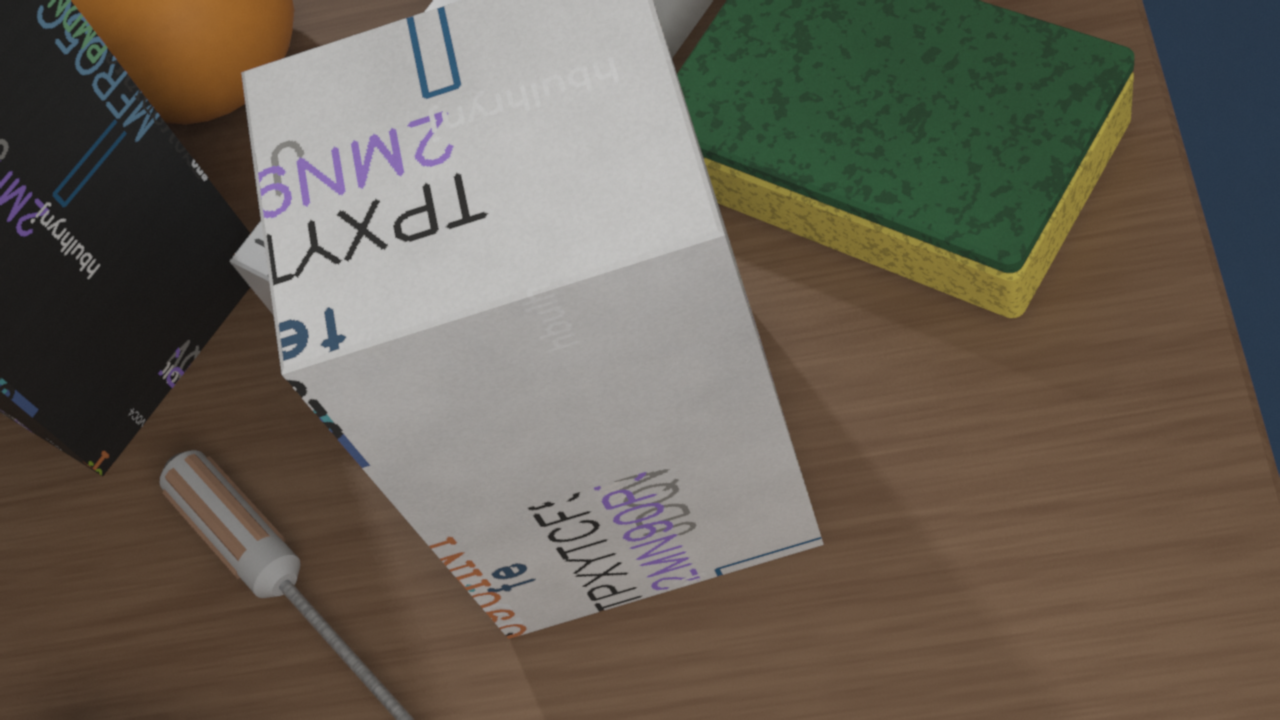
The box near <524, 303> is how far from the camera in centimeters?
26.8 centimeters
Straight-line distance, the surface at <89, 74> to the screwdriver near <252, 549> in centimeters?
11.2 centimeters
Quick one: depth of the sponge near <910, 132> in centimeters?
39.1 centimeters
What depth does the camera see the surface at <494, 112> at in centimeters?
28.5 centimeters
